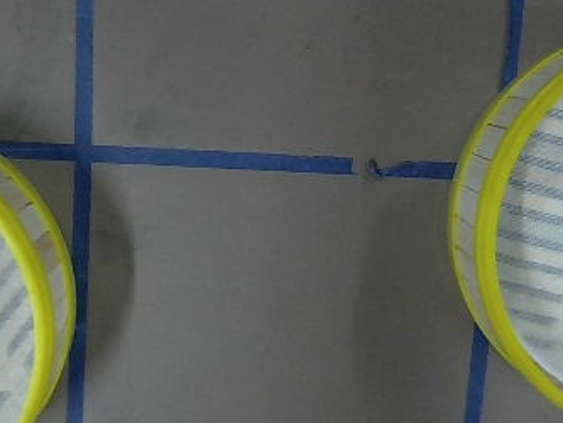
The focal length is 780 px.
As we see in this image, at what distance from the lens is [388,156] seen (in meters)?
0.447

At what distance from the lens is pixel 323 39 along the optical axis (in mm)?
433

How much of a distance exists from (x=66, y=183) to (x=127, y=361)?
0.111 meters

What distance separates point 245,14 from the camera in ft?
1.409

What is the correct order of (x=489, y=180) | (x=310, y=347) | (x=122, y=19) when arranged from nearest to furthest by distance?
(x=489, y=180) < (x=122, y=19) < (x=310, y=347)

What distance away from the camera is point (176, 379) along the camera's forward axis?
1.535 feet

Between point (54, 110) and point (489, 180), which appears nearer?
point (489, 180)

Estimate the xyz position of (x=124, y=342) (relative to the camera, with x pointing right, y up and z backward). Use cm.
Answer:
(-9.3, -7.7, -46.3)

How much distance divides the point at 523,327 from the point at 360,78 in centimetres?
16.6

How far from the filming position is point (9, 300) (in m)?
0.428

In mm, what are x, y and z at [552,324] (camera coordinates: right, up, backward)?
(150, -62, -441)

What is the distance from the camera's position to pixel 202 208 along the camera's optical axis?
44.9 centimetres

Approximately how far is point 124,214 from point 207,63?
0.323 ft

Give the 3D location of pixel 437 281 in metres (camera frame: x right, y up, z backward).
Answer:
(0.091, -0.041, -0.462)

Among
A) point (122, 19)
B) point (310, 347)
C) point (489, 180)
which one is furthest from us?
point (310, 347)

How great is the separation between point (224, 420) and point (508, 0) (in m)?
0.293

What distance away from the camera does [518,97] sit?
41.3cm

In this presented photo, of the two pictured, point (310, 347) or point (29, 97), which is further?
point (310, 347)

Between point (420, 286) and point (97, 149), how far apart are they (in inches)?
8.00

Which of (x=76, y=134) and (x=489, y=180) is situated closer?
(x=489, y=180)

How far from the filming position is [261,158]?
445 millimetres

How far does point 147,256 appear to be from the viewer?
1.487 feet

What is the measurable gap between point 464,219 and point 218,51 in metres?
0.163
